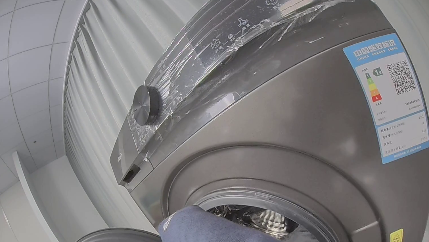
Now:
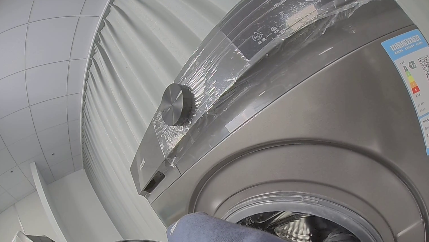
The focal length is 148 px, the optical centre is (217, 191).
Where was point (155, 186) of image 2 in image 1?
[132, 177]
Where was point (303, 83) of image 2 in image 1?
[256, 90]
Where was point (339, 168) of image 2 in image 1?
[290, 170]
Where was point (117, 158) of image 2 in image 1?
[100, 145]
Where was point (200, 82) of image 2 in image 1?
[166, 85]
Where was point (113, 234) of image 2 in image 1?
[98, 222]
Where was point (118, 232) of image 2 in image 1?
[103, 220]
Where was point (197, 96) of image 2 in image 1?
[163, 98]
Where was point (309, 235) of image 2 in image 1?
[284, 223]
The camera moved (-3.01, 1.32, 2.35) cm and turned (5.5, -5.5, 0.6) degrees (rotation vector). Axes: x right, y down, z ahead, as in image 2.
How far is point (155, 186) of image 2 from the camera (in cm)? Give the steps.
In image 1: (132, 177)
Lens distortion: too large to triangulate
Estimated depth ≈ 32.9 cm
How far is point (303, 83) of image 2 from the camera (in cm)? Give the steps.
In image 1: (256, 90)
Lens distortion: too large to triangulate
Estimated depth ≈ 10.3 cm
